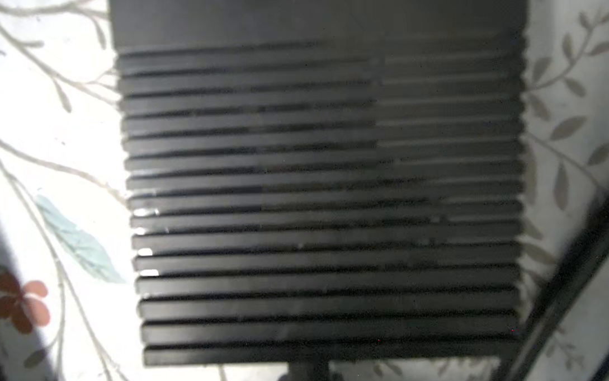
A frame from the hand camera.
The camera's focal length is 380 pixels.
Query: Tell me if point (55,366) is nearer to the camera than 6 centimeters. True or false?
Result: False.
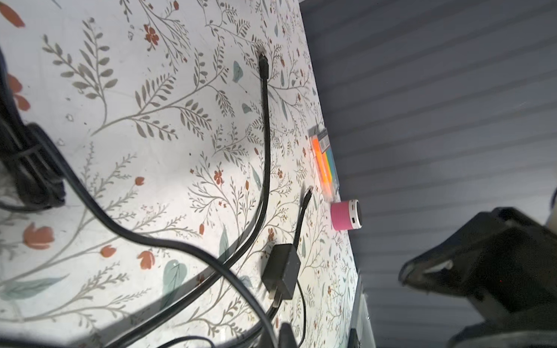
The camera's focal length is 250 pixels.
Query: Tell me if point (253,334) is nearer to the camera than 10 centimeters. True or false?
Result: False.
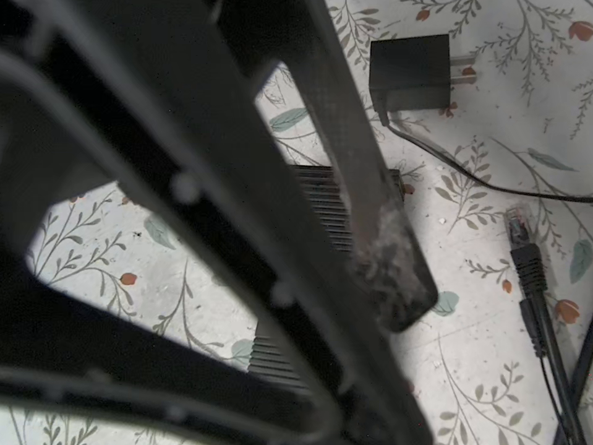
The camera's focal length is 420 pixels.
Query: Tell me if point (94,253) is nearer to the camera than 70 centimeters. True or false?
Result: True.
